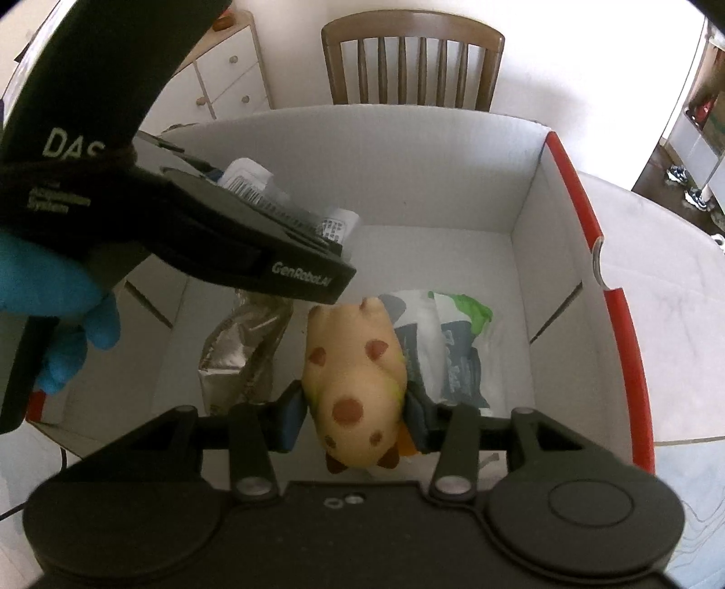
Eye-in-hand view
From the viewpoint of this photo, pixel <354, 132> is 8 inches away.
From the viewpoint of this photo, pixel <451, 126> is 8 inches away.
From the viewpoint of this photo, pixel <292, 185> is 9 inches away.
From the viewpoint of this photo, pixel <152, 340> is 9 inches away.
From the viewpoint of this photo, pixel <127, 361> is 8 inches away.
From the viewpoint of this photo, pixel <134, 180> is 3 inches away.
